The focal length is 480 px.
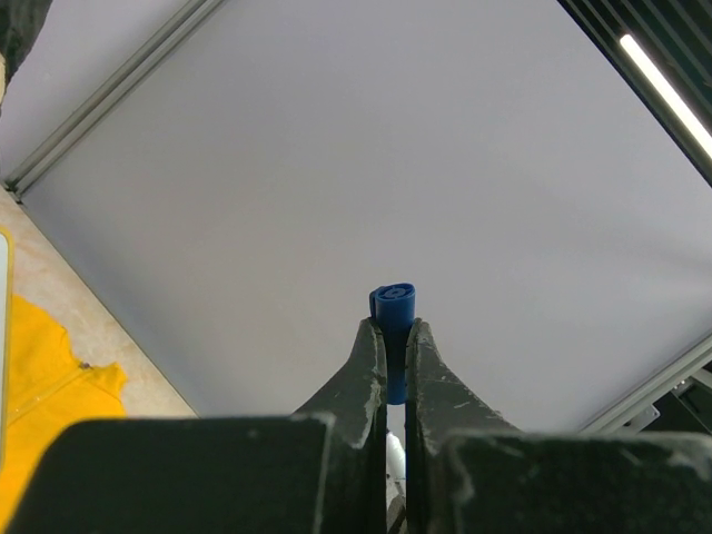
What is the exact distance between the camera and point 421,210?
847 millimetres

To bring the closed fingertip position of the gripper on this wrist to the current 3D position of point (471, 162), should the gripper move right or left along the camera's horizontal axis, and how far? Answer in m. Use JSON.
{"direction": "right", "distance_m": 0.189}

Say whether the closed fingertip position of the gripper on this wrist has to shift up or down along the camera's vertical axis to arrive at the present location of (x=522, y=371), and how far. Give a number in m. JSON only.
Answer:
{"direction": "down", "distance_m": 0.169}

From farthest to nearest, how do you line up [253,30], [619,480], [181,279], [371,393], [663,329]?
1. [181,279]
2. [253,30]
3. [663,329]
4. [371,393]
5. [619,480]

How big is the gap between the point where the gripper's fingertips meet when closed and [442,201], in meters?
0.718

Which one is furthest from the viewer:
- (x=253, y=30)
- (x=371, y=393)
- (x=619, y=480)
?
(x=253, y=30)

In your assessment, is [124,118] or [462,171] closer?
[462,171]

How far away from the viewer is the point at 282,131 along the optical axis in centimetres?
87.5

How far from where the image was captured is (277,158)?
2.890 ft

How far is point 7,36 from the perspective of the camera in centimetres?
40.6

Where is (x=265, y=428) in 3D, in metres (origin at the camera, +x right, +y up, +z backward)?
(-0.006, -0.011, -0.034)

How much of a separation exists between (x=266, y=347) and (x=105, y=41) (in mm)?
583

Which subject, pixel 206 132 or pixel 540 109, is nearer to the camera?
pixel 540 109

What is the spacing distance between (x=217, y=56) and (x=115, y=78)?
0.615ft

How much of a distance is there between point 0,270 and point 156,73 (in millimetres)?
588

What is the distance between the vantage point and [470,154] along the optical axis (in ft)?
2.704

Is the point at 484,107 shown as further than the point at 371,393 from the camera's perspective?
Yes

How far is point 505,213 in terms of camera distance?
82.3 centimetres

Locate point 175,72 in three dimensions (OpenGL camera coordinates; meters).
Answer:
(-0.325, 0.352, -0.896)

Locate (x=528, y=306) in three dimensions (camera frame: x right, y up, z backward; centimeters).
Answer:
(30.8, -7.0, -83.1)

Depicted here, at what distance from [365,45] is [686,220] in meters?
0.635

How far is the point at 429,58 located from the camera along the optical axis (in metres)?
0.820

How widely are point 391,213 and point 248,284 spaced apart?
29.5cm

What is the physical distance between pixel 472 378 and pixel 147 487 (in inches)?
34.61

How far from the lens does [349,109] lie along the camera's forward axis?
0.851m

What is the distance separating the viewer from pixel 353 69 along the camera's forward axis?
84.4 cm

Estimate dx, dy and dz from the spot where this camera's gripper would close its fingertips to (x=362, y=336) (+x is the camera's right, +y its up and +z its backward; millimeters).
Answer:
(-12, 2, 27)
